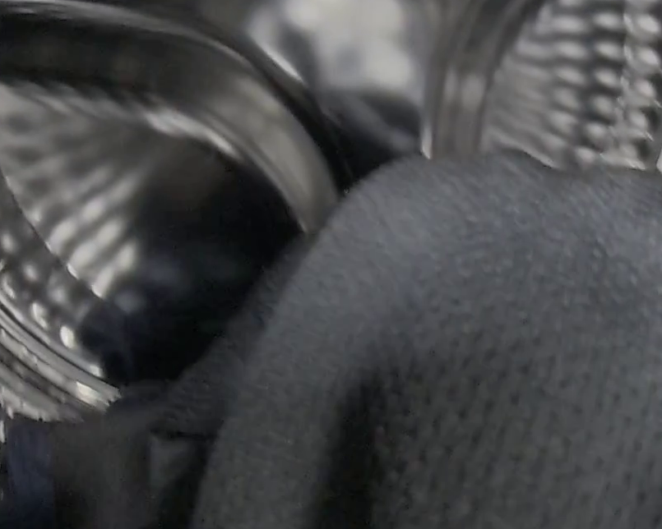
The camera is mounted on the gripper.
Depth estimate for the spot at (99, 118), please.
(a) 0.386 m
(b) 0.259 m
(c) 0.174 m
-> (c)
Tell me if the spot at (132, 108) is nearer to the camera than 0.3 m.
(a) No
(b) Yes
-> (b)
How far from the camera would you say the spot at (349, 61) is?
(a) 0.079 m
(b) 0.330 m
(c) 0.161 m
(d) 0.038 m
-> (c)
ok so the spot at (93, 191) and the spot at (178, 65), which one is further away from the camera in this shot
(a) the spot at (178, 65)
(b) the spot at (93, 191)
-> (b)
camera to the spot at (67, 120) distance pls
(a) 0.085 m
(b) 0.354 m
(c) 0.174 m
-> (c)
